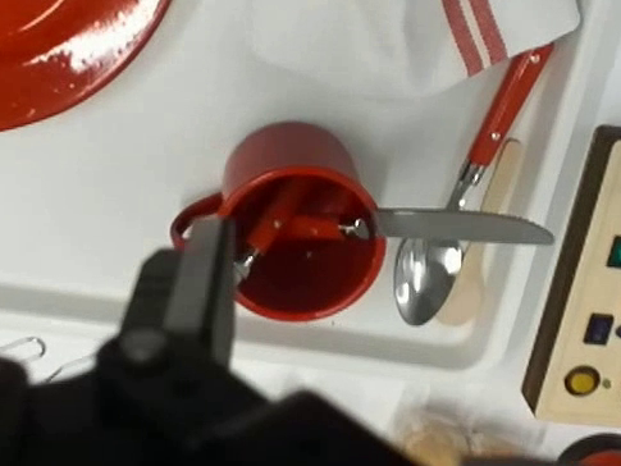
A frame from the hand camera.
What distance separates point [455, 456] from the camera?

about 62.6 centimetres

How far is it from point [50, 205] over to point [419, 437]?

about 28.6 centimetres

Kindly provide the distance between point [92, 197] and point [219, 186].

about 7.5 centimetres

